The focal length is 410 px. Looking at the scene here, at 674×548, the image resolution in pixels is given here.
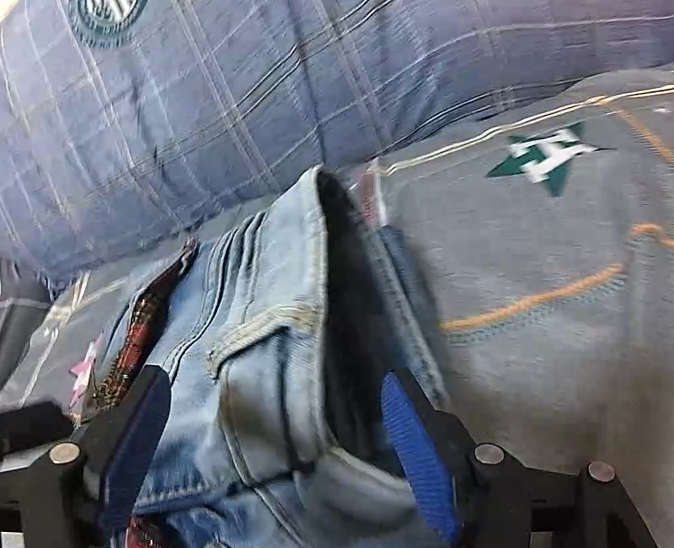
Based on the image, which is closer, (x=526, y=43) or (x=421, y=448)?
(x=421, y=448)

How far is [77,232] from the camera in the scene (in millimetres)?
524

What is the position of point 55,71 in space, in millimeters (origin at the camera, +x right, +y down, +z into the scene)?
(-359, -265, 396)

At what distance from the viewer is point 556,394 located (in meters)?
0.173

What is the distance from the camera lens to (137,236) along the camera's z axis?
0.538 meters

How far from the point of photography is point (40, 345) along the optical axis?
0.467 metres

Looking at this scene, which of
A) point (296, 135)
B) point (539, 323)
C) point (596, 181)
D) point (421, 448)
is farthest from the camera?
point (296, 135)

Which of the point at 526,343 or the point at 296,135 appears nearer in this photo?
the point at 526,343

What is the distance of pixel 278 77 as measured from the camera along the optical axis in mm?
428

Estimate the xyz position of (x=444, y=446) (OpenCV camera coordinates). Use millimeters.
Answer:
(25, 38, 84)

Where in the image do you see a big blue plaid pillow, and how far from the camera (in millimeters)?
(333, 25), 409 millimeters

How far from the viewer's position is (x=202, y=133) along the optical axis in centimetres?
45.5

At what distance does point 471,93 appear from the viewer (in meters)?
0.438

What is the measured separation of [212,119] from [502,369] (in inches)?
16.23

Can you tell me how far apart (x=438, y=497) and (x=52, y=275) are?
0.714 m

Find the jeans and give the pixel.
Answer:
(265,327)

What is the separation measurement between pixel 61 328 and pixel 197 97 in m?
0.365

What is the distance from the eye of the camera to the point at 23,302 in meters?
0.519

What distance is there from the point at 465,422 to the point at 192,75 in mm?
444
